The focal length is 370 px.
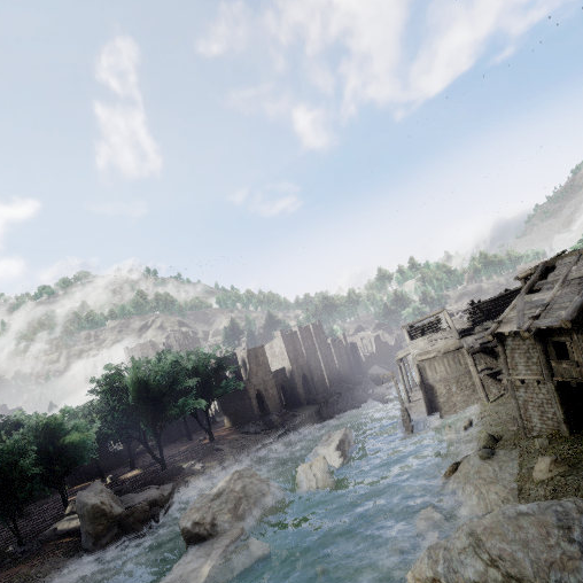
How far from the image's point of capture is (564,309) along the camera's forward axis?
17550 millimetres

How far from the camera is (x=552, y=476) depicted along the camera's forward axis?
585 inches

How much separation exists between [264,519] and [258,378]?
95.7ft

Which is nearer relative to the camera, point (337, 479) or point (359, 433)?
point (337, 479)

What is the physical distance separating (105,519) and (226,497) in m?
8.58

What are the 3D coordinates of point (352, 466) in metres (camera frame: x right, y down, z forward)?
(5.19, 14.78, 29.69)

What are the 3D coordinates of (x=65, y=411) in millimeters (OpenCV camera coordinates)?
(-18419, 10023, 30407)

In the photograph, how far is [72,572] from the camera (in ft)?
71.7

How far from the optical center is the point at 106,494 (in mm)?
27031

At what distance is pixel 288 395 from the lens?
57859 millimetres

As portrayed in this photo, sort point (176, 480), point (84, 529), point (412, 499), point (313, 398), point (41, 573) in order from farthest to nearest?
point (313, 398), point (176, 480), point (84, 529), point (41, 573), point (412, 499)

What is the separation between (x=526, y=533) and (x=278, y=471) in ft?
92.2

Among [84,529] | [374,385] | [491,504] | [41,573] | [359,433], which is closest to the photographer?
[491,504]

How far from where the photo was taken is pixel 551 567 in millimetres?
7992

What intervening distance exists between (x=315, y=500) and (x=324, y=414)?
27.2 m

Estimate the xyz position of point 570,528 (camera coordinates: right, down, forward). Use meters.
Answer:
(7.23, 6.16, 8.83)

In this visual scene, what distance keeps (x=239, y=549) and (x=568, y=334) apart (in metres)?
20.2

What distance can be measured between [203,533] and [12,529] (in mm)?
14979

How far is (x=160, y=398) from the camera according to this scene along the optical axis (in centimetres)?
3645

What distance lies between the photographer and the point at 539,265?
23.1 metres

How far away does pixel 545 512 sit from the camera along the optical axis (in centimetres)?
949

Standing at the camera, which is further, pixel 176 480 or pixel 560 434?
pixel 176 480
